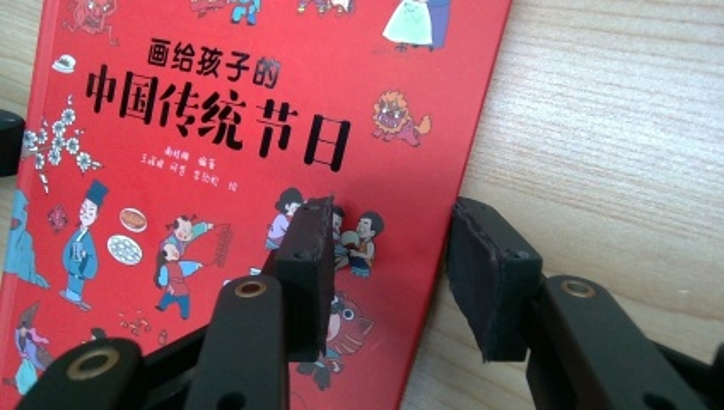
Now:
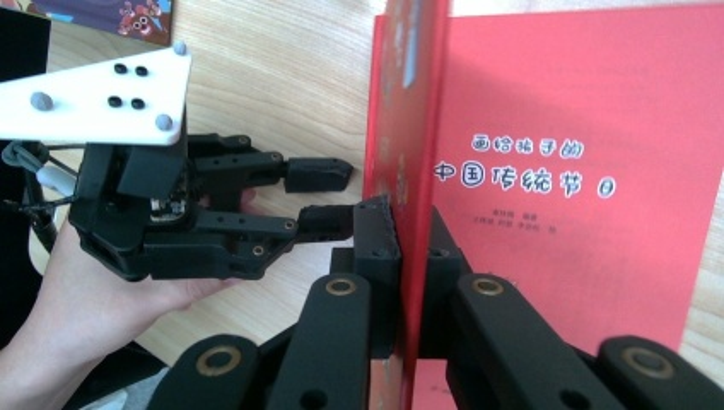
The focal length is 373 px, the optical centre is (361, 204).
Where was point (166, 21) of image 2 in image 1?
out of view
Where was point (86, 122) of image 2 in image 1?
out of view
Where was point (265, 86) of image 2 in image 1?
out of view
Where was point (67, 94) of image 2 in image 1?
out of view
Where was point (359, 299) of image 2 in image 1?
on the gripper
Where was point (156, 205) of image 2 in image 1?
out of view
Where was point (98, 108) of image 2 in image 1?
out of view
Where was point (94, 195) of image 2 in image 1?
out of view
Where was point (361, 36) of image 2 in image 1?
out of view
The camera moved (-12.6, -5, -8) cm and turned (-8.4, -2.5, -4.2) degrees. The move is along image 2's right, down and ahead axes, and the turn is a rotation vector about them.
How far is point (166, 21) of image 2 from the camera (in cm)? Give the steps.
Match in image 1: out of view, so can't triangulate
Estimated depth ≈ 27.2 cm
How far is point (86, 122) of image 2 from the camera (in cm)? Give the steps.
Match in image 1: out of view, so can't triangulate
Estimated depth ≈ 13.3 cm
